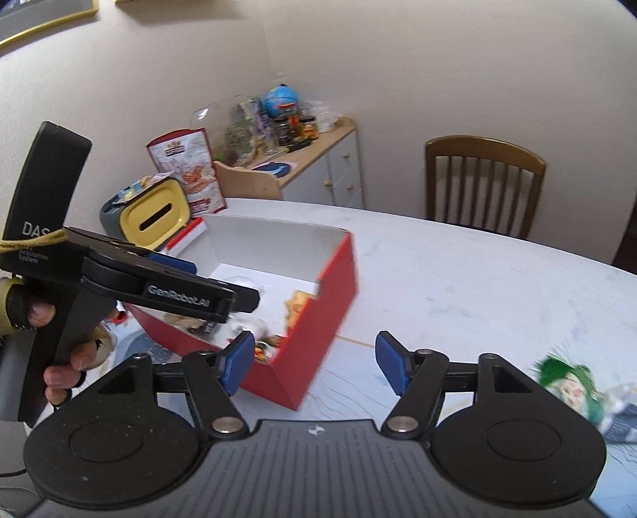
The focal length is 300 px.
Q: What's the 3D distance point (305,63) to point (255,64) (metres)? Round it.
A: 0.20 m
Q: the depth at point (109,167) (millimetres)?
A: 611 mm
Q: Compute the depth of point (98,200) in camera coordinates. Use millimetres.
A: 604 mm
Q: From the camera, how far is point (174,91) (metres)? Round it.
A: 0.72 m
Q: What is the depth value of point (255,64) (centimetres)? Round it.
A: 99 cm
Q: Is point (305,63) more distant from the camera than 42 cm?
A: Yep
